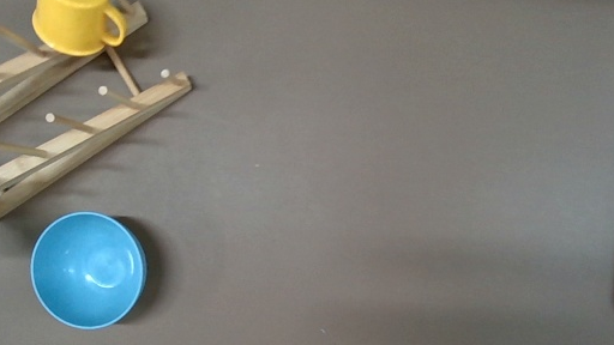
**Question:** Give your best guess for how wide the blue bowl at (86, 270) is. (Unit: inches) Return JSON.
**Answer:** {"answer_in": 5.3}

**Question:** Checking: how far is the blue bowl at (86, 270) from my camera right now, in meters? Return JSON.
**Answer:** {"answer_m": 0.564}

